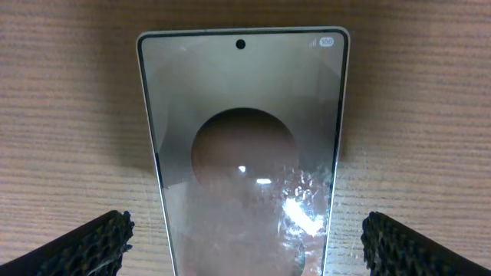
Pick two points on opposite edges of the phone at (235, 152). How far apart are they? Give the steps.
Actual size ≈ 8.2 cm
Endpoints: (154, 154), (339, 150)
Size in pixels = √((339 − 154)² + (154 − 150)²) = 185 px
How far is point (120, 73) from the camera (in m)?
0.105
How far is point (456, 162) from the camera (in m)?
0.117
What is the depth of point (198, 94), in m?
0.102
